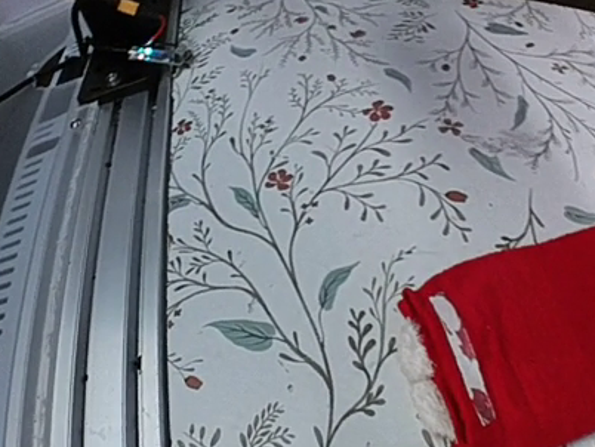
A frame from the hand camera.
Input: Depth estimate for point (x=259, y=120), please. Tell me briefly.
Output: The camera sees point (x=259, y=120) at a depth of 0.318 metres.
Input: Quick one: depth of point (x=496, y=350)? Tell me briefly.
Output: The distance between the lens and point (x=496, y=350) is 0.181 metres.
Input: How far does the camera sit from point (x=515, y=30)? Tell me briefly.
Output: Point (x=515, y=30) is at a depth of 0.338 metres.
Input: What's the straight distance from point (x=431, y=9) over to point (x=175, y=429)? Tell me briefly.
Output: The real-world distance between point (x=431, y=9) and point (x=175, y=429) is approximately 0.354 metres.
